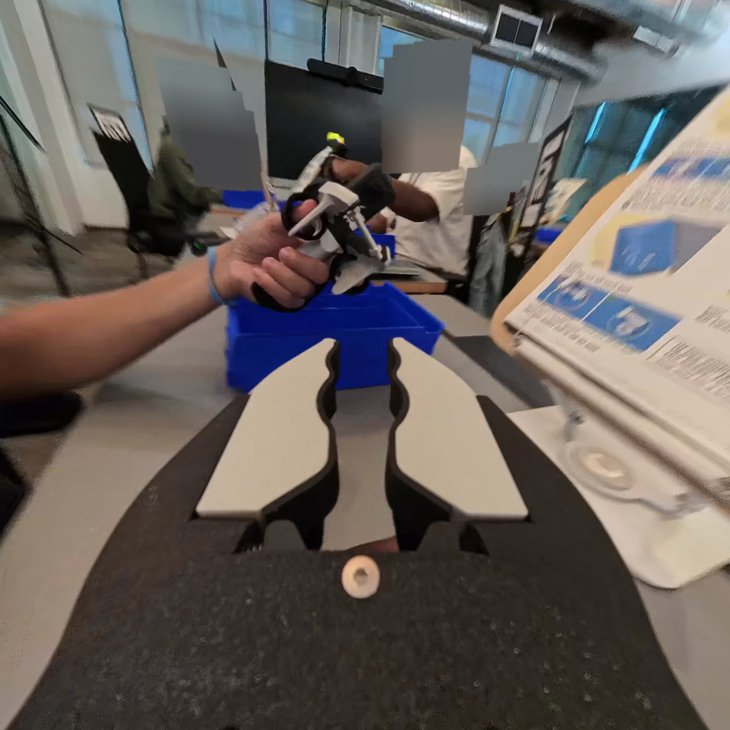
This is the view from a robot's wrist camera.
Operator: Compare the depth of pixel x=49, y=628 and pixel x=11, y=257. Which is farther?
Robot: pixel x=11, y=257
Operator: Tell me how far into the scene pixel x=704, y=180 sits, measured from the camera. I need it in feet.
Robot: 0.9
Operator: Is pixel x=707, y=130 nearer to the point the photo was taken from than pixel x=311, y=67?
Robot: Yes.
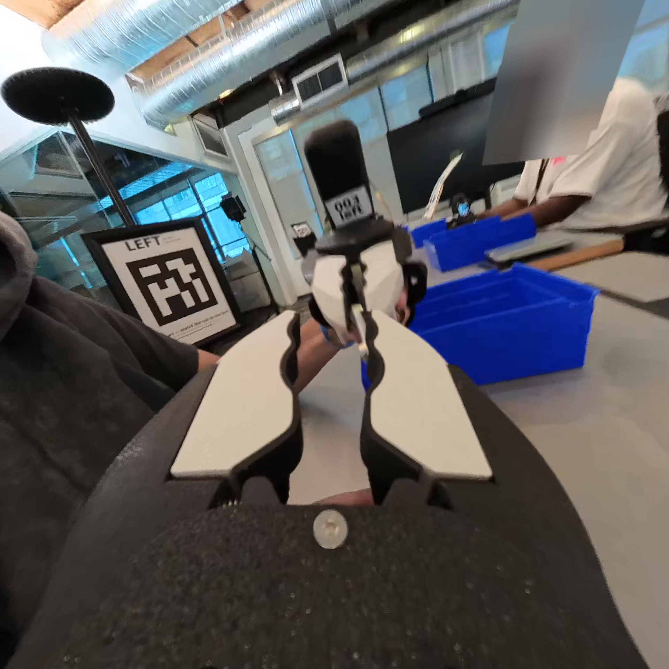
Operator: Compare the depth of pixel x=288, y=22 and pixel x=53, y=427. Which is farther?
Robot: pixel x=288, y=22
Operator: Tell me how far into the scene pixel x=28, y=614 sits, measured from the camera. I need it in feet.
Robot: 0.7
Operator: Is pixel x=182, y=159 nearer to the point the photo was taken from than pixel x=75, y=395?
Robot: No.
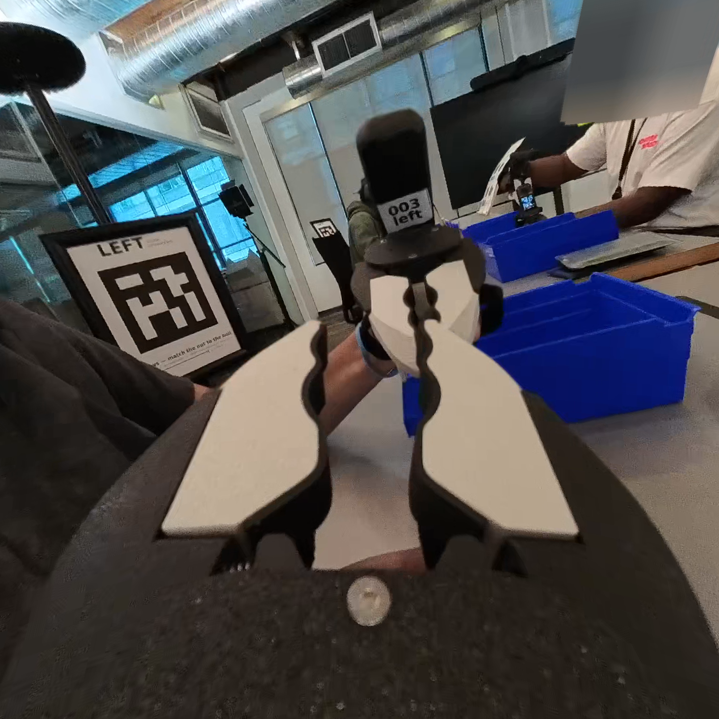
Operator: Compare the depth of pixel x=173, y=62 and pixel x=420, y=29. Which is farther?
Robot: pixel x=420, y=29
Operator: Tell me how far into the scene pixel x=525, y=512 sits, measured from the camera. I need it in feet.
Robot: 0.2
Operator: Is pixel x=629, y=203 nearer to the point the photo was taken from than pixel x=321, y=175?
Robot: Yes.
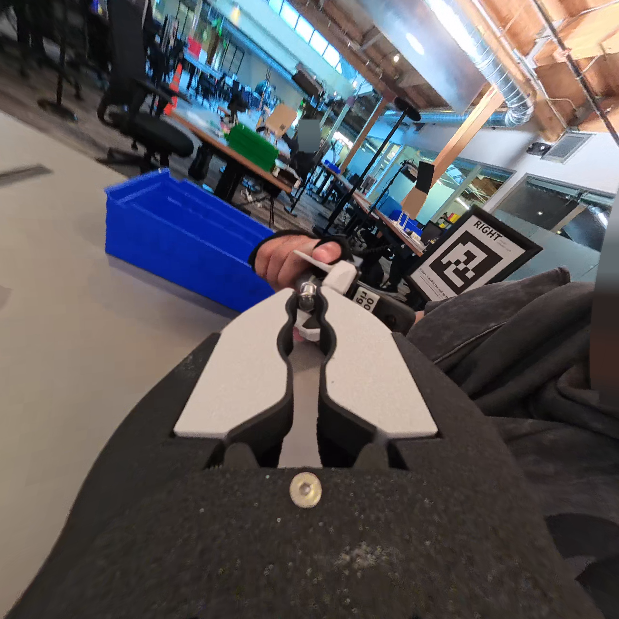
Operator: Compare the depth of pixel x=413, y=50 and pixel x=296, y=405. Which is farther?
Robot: pixel x=413, y=50
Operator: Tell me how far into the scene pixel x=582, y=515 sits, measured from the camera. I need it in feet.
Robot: 0.8
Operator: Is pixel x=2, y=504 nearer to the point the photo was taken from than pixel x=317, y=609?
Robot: No.
